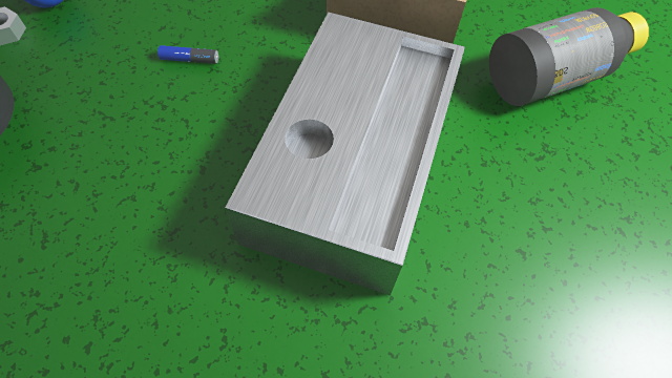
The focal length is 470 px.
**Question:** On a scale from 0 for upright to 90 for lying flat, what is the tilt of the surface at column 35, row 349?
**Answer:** 90°

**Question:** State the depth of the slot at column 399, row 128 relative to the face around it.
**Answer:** 0.3 in

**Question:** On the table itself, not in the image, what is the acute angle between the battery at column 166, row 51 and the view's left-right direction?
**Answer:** 4°

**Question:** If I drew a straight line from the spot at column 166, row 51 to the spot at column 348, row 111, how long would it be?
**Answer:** 6.5 in

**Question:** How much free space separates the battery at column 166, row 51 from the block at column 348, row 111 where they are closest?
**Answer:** 3.1 in

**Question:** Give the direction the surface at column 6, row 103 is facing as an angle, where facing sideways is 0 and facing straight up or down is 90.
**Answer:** 0°

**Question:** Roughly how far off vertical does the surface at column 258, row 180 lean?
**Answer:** 90°

